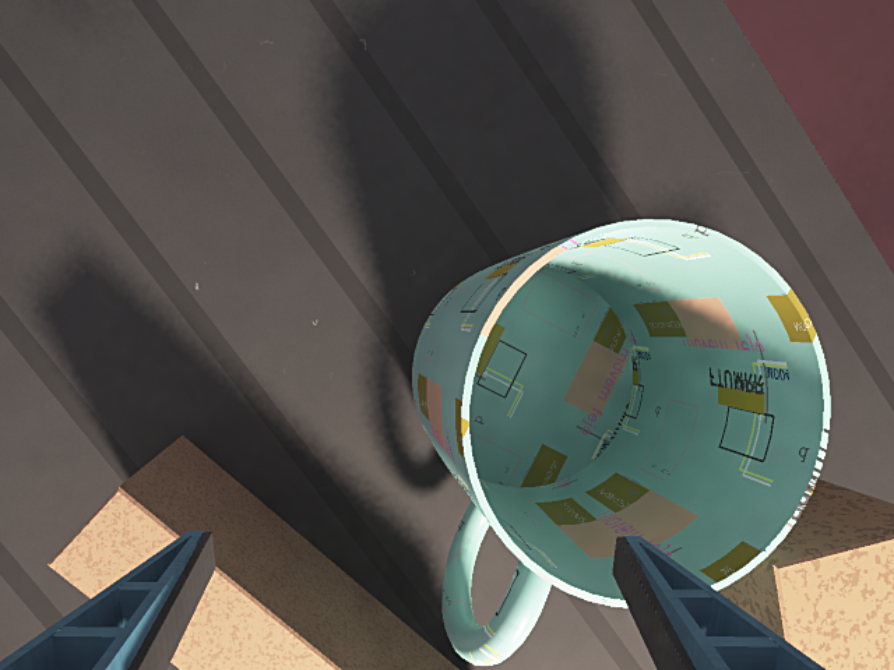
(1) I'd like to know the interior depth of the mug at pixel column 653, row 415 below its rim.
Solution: Roughly 0.10 meters
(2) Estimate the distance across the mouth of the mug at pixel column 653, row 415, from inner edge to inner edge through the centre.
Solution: Roughly 0.09 meters
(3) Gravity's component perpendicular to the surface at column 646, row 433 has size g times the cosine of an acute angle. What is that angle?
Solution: Roughly 88°
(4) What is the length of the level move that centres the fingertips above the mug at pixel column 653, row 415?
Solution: Roughly 0.07 meters
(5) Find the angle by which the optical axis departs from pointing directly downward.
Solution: Roughly 11°
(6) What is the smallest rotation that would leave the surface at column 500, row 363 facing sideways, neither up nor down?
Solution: Roughly 90°
